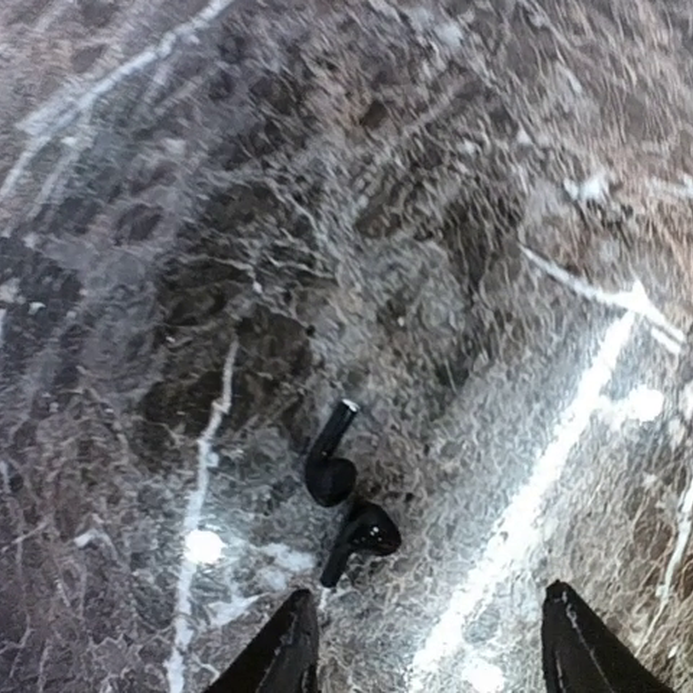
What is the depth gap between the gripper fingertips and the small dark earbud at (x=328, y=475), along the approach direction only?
4.4 centimeters.
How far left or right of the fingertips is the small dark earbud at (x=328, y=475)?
Left by 2.8 centimeters.
